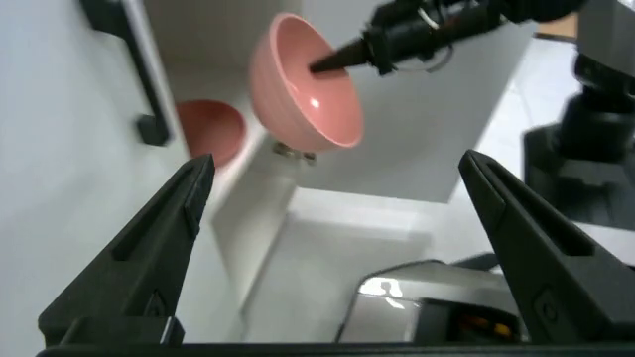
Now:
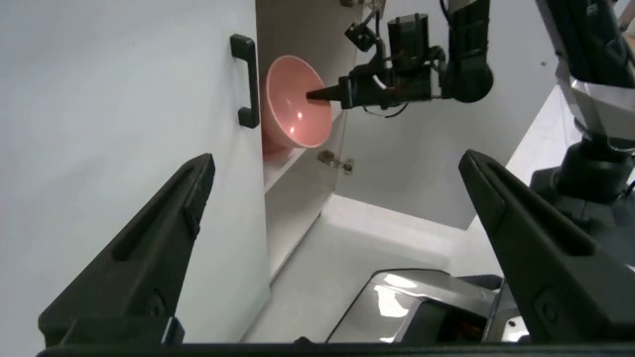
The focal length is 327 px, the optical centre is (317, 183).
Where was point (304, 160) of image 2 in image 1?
[258, 155]
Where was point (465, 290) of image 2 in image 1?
[466, 279]
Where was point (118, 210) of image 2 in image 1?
out of view
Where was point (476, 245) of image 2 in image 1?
[462, 217]
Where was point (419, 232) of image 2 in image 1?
[397, 212]
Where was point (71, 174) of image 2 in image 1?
out of view
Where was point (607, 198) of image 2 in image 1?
[616, 155]
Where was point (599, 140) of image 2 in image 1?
[615, 87]
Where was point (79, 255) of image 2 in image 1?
out of view
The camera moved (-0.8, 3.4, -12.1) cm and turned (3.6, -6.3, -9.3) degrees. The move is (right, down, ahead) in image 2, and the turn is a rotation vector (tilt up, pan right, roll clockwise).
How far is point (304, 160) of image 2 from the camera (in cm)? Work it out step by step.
Match in image 1: (258, 155)
Lens distortion: small
Without the rotation = (258, 155) rotated by (-3.6, 6.3, 9.3) degrees = (298, 170)
Shift in y = 170 − 160 = 10 px
Pixels from centre = 170 − 183 = -13 px
Depth = (focal length × move down − pixels from centre × move ahead) ÷ shift = (327 × 3.4 − (-13) × (-12.1)) ÷ 10 = (1111.8 − 157.3) ÷ 10 = 954.5 ÷ 10 = 95.5 cm
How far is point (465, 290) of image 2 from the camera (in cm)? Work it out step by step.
Match in image 1: (466, 279)
Lens distortion: small
Without the rotation = (466, 279) rotated by (-3.6, 6.3, 9.3) degrees = (495, 336)
Shift in y = 336 − 290 = 46 px
Pixels from centre = 336 − 183 = 153 px
Depth = (focal length × move down − pixels from centre × move ahead) ÷ shift = (327 × 3.4 − 153 × (-12.1)) ÷ 46 = (1111.8 − (-1851.3)) ÷ 46 = 2963.1 ÷ 46 = 64.4 cm
